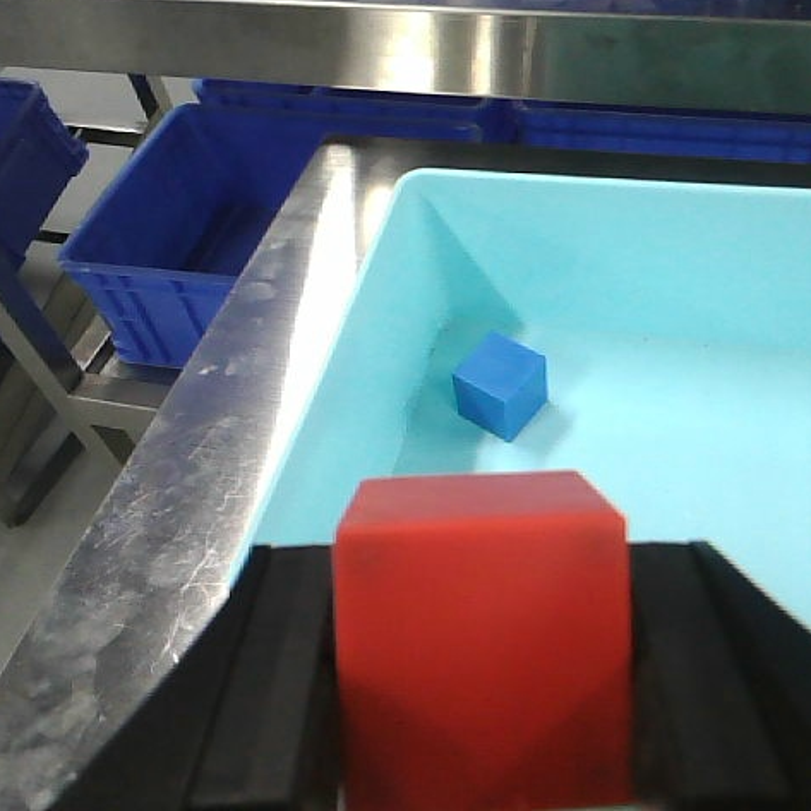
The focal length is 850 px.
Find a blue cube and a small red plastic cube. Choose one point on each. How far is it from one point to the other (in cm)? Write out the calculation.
Blue cube: at (501, 391), depth: about 40.0 cm
Small red plastic cube: at (482, 583), depth: about 9.4 cm
Gap in the image plane: about 1.8 cm
Depth gap = 40.0 - 9.4 = 30.6 cm
Total distance = sqrt(gap in the image plane^2 + depth gap^2) = sqrt(1.8^2 + 30.6^2) = 30.7 cm
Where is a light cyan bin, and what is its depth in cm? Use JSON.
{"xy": [787, 369], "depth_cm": 43.5}
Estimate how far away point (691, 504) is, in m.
0.39
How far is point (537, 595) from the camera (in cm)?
9.5
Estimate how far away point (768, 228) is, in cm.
39.1
